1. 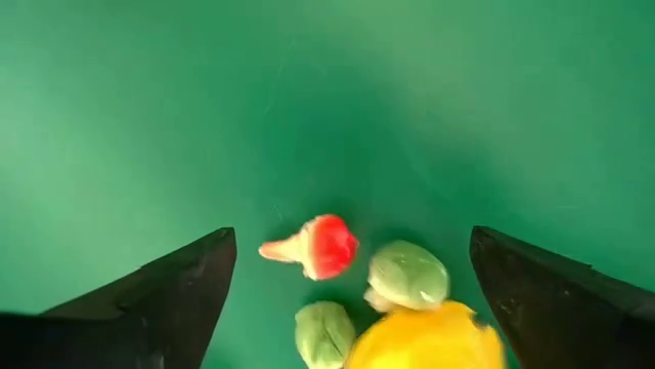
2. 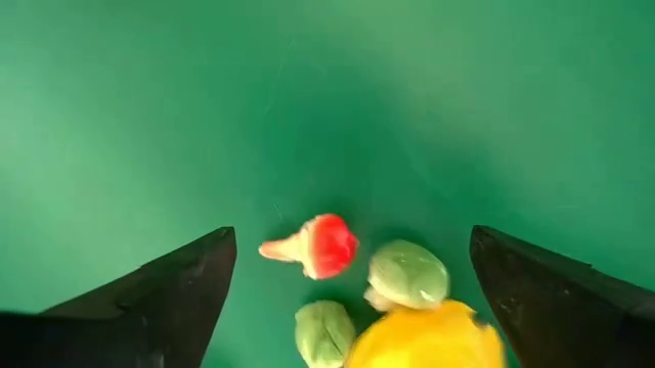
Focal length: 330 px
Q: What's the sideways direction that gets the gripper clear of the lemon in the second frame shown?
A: left
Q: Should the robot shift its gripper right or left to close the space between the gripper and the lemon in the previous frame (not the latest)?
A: right
